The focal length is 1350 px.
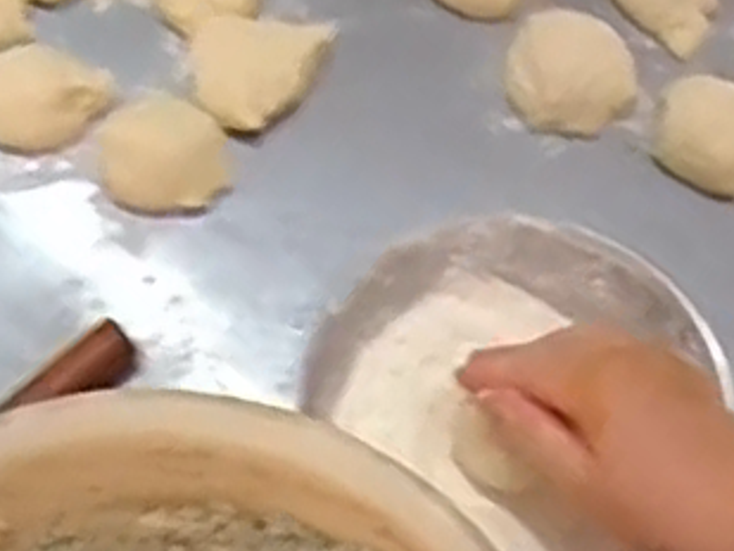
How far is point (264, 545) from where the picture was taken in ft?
1.868

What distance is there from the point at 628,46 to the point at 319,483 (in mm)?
316

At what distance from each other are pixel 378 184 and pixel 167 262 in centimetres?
11.7

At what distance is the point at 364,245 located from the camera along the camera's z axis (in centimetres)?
70.0

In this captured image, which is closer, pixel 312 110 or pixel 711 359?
pixel 711 359

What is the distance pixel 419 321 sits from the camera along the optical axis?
647mm

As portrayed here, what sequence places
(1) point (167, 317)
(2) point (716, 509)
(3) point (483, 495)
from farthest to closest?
(1) point (167, 317) → (3) point (483, 495) → (2) point (716, 509)

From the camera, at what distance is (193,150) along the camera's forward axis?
692mm

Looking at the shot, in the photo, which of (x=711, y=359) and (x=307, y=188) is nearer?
(x=711, y=359)

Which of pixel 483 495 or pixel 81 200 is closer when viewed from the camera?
pixel 483 495

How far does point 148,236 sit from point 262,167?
0.228 feet

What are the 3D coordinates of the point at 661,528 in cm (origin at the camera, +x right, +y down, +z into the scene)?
(11.5, 9.9, 53.0)

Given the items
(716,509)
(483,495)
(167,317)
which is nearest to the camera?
(716,509)

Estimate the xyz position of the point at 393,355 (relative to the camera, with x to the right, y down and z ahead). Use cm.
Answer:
(1.2, 3.8, 64.2)

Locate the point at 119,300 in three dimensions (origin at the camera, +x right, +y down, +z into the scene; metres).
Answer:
(-0.124, 0.012, 0.673)

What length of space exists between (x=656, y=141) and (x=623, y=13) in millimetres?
84

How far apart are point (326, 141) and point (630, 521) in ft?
0.882

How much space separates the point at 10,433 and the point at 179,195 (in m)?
0.204

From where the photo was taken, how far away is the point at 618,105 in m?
0.711

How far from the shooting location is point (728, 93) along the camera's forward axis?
0.699m

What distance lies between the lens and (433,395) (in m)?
0.632

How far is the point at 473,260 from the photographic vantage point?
0.652 meters

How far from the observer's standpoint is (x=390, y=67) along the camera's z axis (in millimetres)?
717
